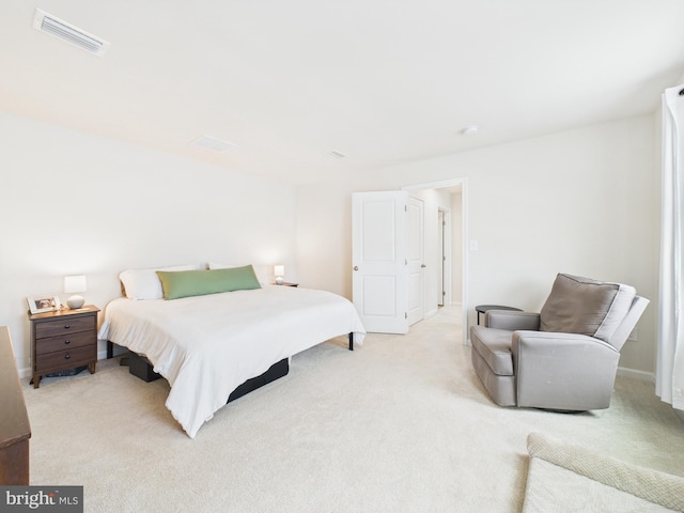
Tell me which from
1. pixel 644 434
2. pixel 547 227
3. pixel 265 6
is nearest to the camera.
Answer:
pixel 265 6

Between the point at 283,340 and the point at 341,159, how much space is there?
2.67 m

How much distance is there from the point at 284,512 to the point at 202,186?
4057 mm

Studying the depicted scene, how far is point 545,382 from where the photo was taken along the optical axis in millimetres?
2107

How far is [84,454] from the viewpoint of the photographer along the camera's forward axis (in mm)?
1720

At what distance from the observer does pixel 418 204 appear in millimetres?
4875

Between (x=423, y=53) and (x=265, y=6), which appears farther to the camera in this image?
(x=423, y=53)

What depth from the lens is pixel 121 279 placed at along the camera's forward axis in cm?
340

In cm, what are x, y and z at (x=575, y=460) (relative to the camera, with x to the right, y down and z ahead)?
(125, 109, 156)

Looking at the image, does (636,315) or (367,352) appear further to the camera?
(367,352)

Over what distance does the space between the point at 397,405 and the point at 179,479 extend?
1.48 metres

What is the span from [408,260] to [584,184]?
7.20 ft

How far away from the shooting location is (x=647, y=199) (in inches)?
107

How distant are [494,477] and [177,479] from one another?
5.51 ft

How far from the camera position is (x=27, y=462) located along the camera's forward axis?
2.46 ft

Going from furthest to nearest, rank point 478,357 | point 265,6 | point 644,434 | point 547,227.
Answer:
point 547,227 > point 478,357 > point 644,434 > point 265,6

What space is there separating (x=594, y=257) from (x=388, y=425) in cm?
275

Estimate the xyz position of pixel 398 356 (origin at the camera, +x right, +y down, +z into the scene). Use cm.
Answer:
(64, 114, 331)

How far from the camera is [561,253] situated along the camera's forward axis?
125 inches

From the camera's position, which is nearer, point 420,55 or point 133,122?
point 420,55

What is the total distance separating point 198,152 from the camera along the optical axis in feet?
12.4

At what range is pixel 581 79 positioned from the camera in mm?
2197

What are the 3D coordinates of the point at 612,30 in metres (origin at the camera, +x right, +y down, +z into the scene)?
(1.59, -1.33, 1.71)
